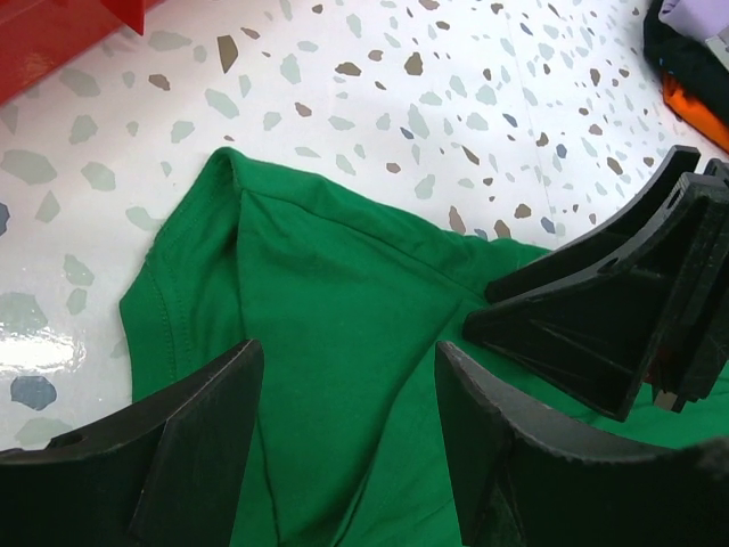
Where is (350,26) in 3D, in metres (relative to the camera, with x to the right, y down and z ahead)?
(-0.015, -0.173, 0.304)

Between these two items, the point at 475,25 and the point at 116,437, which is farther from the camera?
the point at 475,25

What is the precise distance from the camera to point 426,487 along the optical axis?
0.224 m

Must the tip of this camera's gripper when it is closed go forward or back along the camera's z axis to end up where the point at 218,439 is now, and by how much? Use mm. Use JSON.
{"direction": "back", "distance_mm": 45}

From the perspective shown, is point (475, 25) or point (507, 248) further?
point (475, 25)

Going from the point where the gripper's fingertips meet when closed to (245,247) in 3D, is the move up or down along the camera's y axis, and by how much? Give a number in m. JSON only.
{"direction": "up", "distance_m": 0.038}

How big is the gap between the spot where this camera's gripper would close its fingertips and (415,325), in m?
0.103

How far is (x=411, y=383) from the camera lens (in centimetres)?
23.3

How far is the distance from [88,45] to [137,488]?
229 mm

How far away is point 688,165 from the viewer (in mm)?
197

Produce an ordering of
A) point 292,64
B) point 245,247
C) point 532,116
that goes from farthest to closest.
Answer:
point 532,116 > point 292,64 > point 245,247

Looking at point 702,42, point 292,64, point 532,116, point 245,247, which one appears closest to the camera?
point 245,247

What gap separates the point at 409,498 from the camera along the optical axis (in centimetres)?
21.8

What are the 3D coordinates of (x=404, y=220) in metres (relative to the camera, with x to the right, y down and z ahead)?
(0.019, -0.032, 0.251)

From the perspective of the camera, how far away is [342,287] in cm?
23.2

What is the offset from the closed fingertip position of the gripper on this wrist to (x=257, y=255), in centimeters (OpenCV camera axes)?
(-4.5, -3.4, 5.9)

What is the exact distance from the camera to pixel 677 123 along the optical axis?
491 mm

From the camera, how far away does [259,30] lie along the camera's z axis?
268 mm

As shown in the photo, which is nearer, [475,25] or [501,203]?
[501,203]

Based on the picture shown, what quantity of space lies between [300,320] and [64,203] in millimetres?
116

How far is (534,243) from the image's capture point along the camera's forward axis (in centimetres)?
32.5

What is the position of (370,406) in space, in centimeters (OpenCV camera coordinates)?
(-0.1, 6.4, 22.2)

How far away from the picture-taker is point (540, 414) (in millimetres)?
86

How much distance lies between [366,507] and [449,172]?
0.214 metres

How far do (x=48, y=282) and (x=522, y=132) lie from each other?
33.2 centimetres

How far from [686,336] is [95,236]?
9.91 inches

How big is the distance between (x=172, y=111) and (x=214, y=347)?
12.5cm
